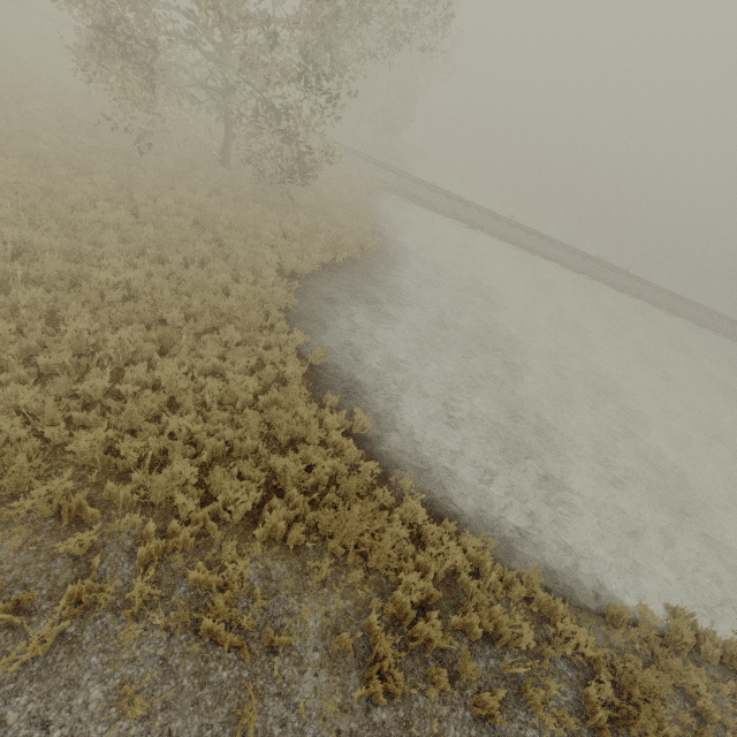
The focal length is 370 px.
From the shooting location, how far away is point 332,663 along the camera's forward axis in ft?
15.5

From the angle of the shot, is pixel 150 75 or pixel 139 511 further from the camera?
pixel 150 75

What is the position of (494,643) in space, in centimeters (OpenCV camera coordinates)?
(193, 420, 563)

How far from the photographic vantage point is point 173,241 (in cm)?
1059

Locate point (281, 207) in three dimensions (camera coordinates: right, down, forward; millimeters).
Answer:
(-3753, -6934, 15906)

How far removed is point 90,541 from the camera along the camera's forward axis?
450 cm

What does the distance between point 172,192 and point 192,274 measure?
542 cm

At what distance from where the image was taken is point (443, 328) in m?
13.8

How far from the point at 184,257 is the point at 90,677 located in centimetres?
950

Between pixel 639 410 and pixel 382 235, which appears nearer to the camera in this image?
pixel 639 410

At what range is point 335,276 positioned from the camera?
13.5 meters

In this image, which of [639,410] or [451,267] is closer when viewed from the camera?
[639,410]

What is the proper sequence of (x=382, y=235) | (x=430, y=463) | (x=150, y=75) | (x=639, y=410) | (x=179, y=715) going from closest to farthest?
(x=179, y=715), (x=430, y=463), (x=150, y=75), (x=639, y=410), (x=382, y=235)

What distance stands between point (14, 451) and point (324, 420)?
472cm

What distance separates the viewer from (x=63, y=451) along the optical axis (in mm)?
5645

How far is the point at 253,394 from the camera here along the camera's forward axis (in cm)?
786

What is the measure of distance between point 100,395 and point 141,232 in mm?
6339

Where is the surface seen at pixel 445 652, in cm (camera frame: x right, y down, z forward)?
(110, 407, 529)

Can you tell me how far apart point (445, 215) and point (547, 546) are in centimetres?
2478

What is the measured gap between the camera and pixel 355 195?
2128 centimetres

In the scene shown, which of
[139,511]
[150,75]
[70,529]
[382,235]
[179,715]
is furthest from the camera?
[382,235]

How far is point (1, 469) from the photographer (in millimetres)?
4711
